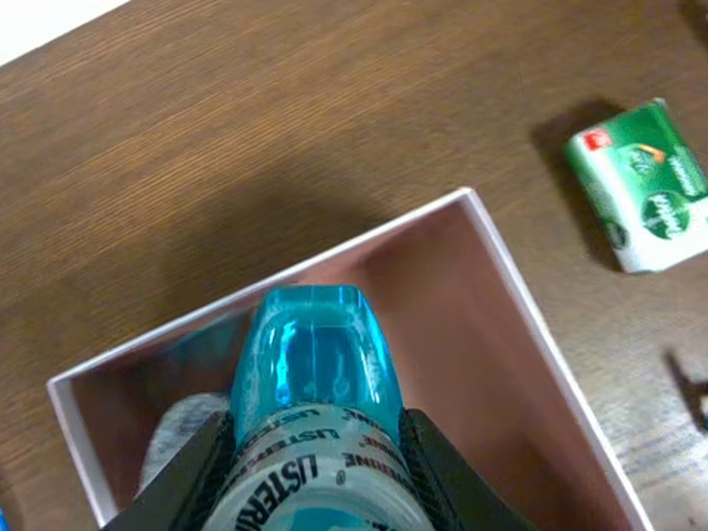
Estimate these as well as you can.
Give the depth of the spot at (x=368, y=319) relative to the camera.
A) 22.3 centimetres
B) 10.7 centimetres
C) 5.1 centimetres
B
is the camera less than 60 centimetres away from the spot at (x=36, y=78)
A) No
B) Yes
B
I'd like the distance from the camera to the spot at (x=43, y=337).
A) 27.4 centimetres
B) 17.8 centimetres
A
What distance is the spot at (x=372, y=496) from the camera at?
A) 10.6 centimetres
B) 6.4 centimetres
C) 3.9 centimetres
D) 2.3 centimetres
B
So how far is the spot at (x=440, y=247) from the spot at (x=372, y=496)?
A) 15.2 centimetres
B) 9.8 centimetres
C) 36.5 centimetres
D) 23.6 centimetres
D
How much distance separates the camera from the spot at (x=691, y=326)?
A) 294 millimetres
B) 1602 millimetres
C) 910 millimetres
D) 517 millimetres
A
